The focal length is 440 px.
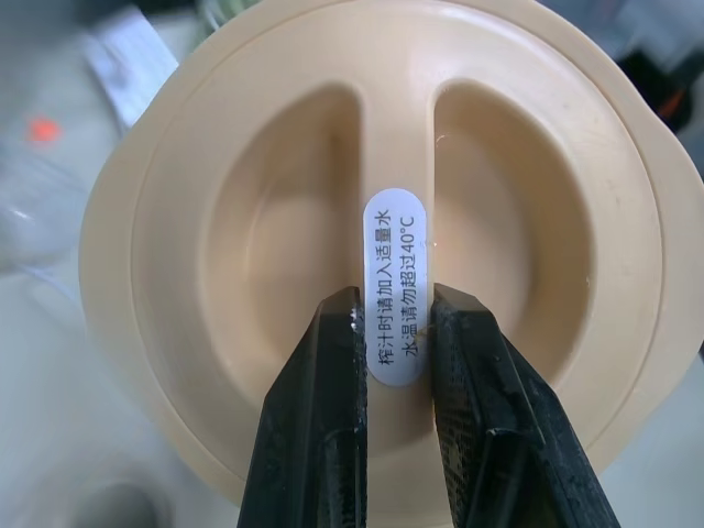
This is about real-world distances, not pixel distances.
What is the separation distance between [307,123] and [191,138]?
1.06 inches

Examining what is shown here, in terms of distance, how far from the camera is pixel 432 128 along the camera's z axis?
9.8cm

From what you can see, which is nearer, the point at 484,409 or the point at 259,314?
the point at 484,409

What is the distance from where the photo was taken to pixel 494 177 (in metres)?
0.112

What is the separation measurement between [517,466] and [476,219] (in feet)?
0.225

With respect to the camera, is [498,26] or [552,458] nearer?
[552,458]

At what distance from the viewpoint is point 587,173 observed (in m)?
0.099

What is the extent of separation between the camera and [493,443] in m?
0.062

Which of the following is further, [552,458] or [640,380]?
[640,380]

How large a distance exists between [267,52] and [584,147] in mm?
77

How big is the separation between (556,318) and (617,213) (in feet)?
0.095

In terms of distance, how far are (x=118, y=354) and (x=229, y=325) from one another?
0.112 feet

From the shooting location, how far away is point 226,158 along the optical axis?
98 millimetres

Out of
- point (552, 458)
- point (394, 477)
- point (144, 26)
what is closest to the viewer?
point (552, 458)

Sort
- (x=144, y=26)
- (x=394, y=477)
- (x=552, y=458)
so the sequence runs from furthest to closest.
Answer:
(x=144, y=26)
(x=394, y=477)
(x=552, y=458)

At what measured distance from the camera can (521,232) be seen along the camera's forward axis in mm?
112

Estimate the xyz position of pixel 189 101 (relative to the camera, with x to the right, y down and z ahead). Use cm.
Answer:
(-3.9, -4.0, 10.4)

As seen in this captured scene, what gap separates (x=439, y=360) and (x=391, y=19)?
0.077 metres

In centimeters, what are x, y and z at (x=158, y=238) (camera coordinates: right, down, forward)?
(-4.3, -0.6, 9.8)

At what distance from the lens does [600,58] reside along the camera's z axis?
101 millimetres

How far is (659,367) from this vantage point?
0.345 ft

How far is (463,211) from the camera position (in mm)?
115

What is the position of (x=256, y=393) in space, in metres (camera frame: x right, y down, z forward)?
(-0.021, 0.029, 0.097)
